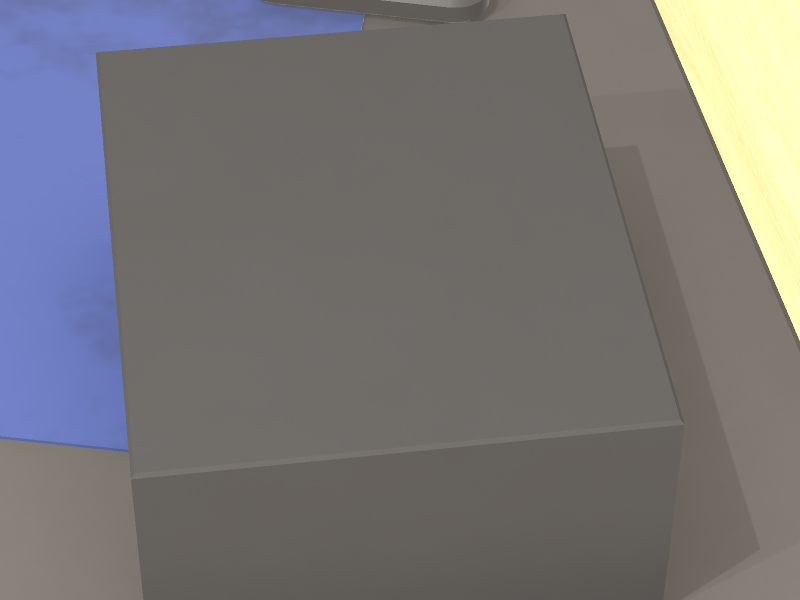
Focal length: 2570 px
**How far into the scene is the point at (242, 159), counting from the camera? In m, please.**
0.576

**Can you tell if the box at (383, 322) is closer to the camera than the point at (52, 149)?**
yes

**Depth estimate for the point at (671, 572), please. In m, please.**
0.572

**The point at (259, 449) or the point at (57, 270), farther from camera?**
point at (57, 270)

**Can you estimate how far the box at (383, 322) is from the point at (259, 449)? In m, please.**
0.043

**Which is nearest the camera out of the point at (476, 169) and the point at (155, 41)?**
point at (476, 169)

